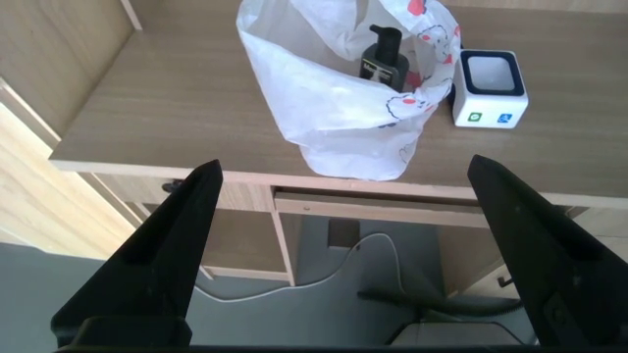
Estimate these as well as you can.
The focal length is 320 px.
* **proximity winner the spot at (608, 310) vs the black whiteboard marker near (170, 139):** not in frame
